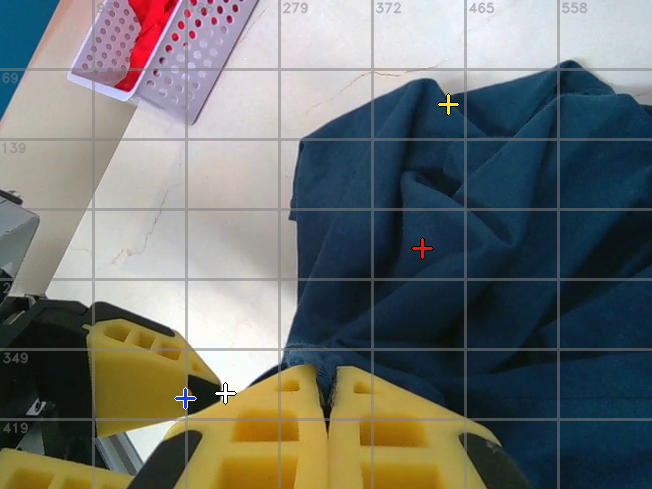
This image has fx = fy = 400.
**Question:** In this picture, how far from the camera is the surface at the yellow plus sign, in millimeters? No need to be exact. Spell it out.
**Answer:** two hundred fifty millimetres

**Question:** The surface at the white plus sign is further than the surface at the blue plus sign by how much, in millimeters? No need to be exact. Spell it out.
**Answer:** one hundred fifty-four millimetres

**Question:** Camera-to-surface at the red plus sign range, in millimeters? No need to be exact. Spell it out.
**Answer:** two hundred twenty-seven millimetres

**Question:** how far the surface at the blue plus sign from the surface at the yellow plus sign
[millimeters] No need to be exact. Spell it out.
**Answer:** two hundred twenty-two millimetres

